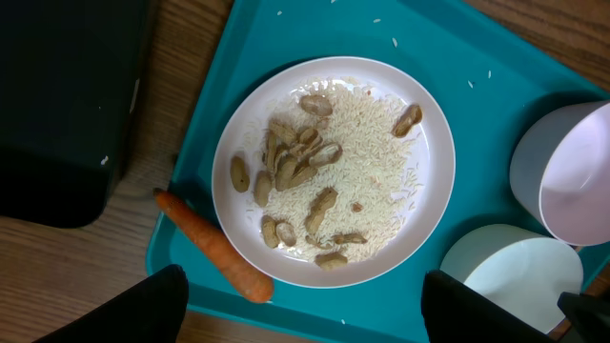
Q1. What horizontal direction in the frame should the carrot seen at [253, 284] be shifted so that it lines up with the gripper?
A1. right

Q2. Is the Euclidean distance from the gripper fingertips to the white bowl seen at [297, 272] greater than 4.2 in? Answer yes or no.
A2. Yes

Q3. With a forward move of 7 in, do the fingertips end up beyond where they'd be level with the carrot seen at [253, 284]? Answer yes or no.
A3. Yes

